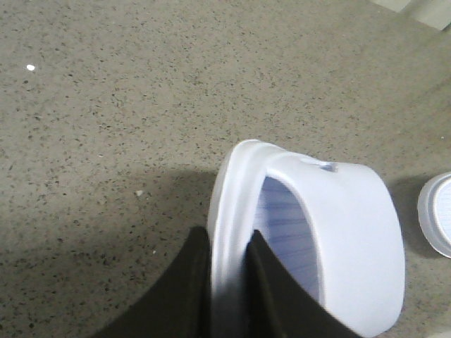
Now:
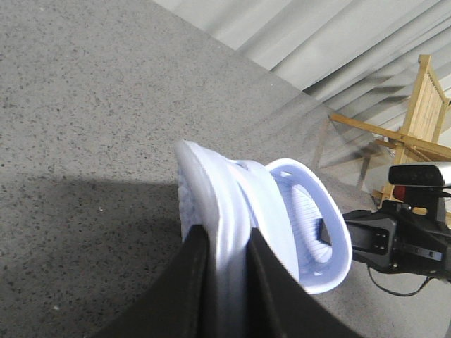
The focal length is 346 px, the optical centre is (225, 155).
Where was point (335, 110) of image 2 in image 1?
out of view
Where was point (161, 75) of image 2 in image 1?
[317, 47]
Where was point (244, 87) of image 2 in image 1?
[409, 51]
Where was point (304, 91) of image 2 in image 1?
out of view
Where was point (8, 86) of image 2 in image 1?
[197, 67]
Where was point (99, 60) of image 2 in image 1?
[262, 38]
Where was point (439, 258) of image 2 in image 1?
out of view
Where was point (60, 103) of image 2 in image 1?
[233, 78]
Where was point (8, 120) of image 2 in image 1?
[198, 93]
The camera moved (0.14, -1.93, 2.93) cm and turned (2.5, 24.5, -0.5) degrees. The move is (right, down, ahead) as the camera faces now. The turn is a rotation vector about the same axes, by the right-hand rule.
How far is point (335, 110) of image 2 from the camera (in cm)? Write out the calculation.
In image 1: out of view, so can't triangulate
Estimated depth ≈ 111.6 cm
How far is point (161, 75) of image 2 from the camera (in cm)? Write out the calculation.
In image 1: (317, 47)
Lens distortion: small
Corrected for the turn = (317, 47) rotated by (-2.5, -24.5, 0.5) degrees = (167, 66)
Disparity in y = 66 − 75 = -9 px, too small to triangulate
Estimated depth ≈ 42.6 cm
